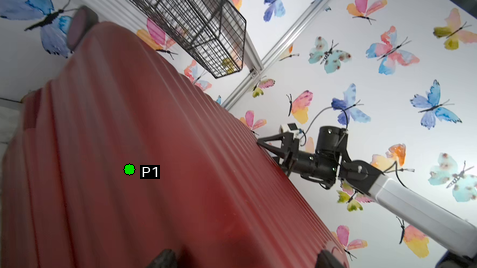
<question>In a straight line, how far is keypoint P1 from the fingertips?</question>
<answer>That's about 3.7 inches.</answer>
